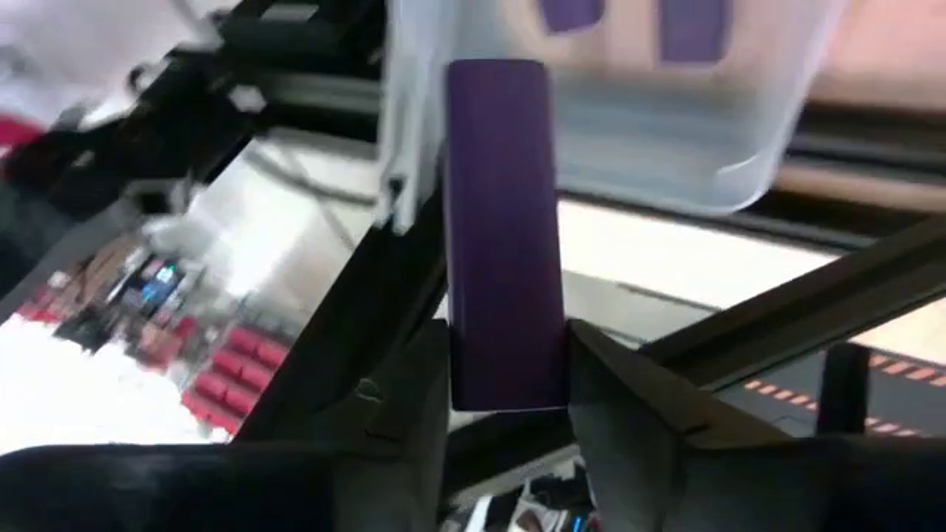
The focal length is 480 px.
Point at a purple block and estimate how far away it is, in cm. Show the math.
Position in the image: (503, 229)
Edge pixels: (495, 59), (511, 409)
Size in the image = sqrt((511 - 495)**2 + (409 - 59)**2) = 350 px
True size ~ 7.7 cm
Depth = focal length * true size / size in the image = 480 * 7.7 / 350 = 10.6 cm
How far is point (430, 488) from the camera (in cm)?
8.2
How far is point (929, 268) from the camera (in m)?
0.15
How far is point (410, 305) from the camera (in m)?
0.20
